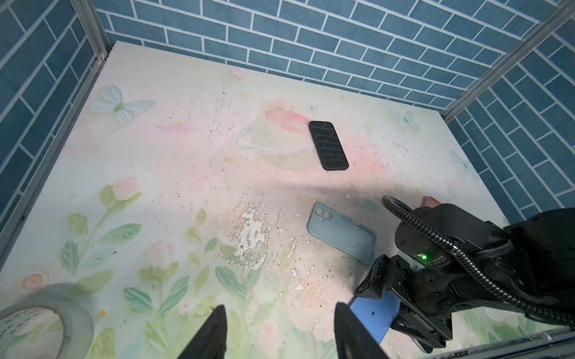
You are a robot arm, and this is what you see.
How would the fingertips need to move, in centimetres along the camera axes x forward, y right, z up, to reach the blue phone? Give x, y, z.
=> [26.2, 16.7, -14.3]
